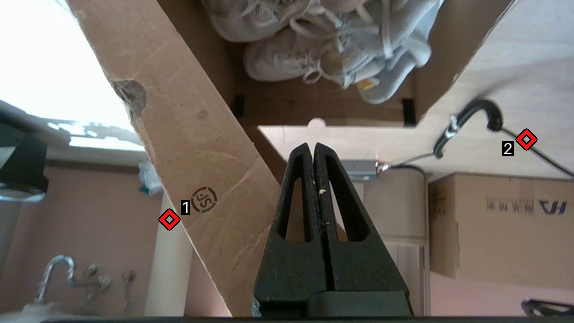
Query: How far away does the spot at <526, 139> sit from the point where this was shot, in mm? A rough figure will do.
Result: The spot at <526, 139> lies at roughly 746 mm from the camera.
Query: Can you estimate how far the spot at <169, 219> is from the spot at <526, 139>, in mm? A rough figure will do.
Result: The vector from the spot at <526, 139> to the spot at <169, 219> has a length of 1208 mm.
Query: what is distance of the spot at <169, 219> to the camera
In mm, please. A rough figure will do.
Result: The z-distance from the camera to the spot at <169, 219> is 1154 mm.
